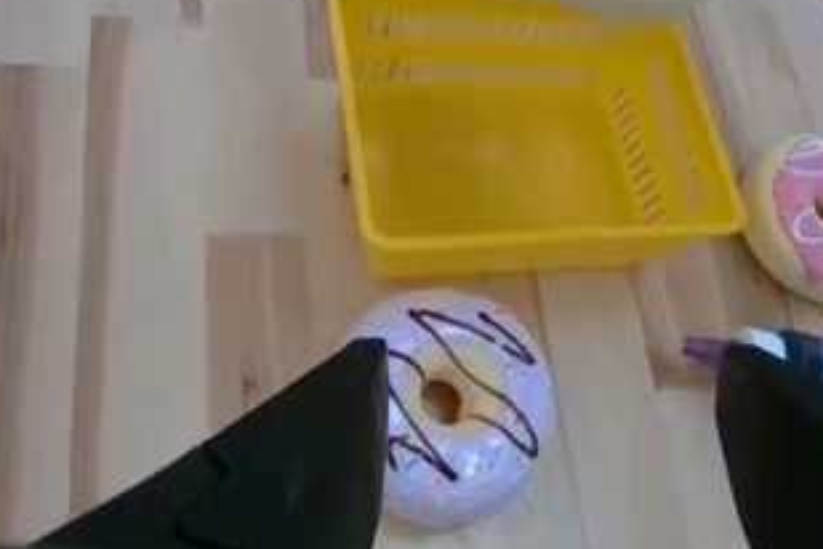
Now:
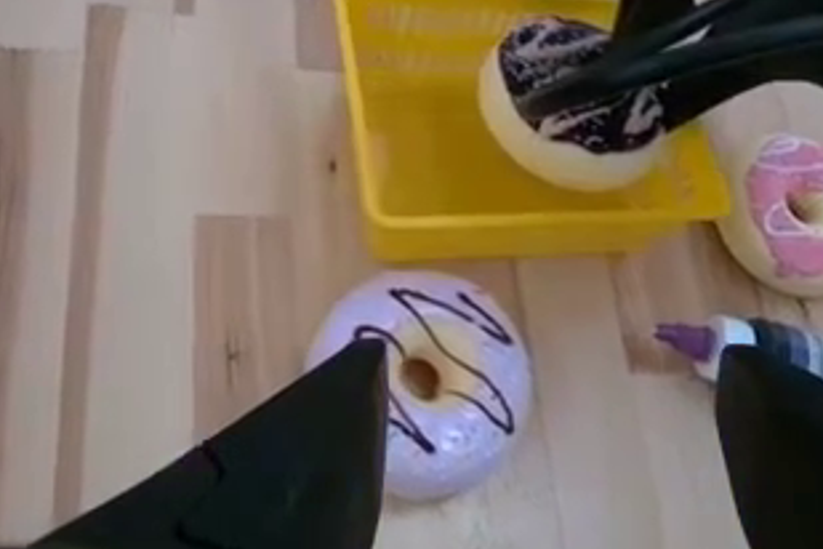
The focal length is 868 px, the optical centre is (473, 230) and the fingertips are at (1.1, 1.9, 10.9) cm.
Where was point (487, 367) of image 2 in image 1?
[510, 390]
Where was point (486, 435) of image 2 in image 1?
[509, 460]
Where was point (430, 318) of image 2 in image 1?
[450, 339]
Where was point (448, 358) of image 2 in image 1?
[470, 380]
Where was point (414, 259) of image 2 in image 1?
[429, 276]
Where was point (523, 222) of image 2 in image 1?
[530, 239]
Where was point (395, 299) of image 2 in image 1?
[414, 320]
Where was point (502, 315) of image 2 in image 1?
[524, 334]
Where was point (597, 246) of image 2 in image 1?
[618, 257]
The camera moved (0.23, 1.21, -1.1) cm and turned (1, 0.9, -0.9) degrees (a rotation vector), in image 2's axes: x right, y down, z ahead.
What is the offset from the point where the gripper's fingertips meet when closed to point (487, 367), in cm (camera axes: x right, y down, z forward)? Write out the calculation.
Match in image 1: (510, 390)
Lens distortion: small
Without the rotation = (510, 390) rotated by (-1, -0.9, 0.9) degrees = (494, 406)
Disparity in y = 406 - 367 = 39 px
Pixels from centre = 406 - 230 = 176 px
Depth = (focal length * move down - pixels from centre * move ahead) / disparity = (868 * 1.21 - 176 * (-1.1)) / 39 = (1050.28 - (-193.6)) / 39 = 1243.88 / 39 = 31.9 cm
Right of the camera = (x - centre x) * depth / focal length = (487 - 473) * 31.9 / 868 = 0.5 cm
Down from the camera = (y - centre y) * depth / focal length = (367 - 230) * 31.9 / 868 = 5.0 cm
From the fingertips = (right, down, depth) - fingertips = (0.5, 5.0, 31.9) - (1.1, 1.9, 10.9) = (-0.6, 3.1, 21.0) cm
Between the fingers? no
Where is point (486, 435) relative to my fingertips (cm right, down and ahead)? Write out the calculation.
Match in image 1: (509, 460)
Lens distortion: small
Without the rotation = (509, 460) rotated by (-1, -0.9, 0.9) degrees = (492, 477)
Disparity in y = 477 - 435 = 42 px
Pixels from centre = 477 - 230 = 247 px
Depth = (focal length * move down - pixels from centre * move ahead) / disparity = (868 * 1.21 - 247 * (-1.1)) / 42 = (1050.28 - (-271.7)) / 42 = 1321.98 / 42 = 31.5 cm
Right of the camera = (x - centre x) * depth / focal length = (486 - 473) * 31.5 / 868 = 0.5 cm
Down from the camera = (y - centre y) * depth / focal length = (435 - 230) * 31.5 / 868 = 7.4 cm
From the fingertips = (right, down, depth) - fingertips = (0.5, 7.4, 31.5) - (1.1, 1.9, 10.9) = (-0.6, 5.5, 20.6) cm
Between the fingers? no
